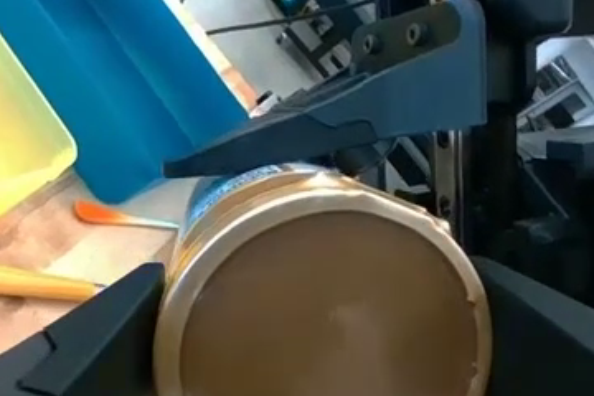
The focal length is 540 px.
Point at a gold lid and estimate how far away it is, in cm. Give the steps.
Pixel: (325, 332)
Endpoints: (157, 334), (490, 334)
Apparent span = 490 - 157 = 333 px
True span ≈ 5.5 cm
Depth = focal length · true span / apparent span = 540 · 5.5 / 333 = 8.9 cm
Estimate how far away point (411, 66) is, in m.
0.125
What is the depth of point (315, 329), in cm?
8.7
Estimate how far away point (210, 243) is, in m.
0.083
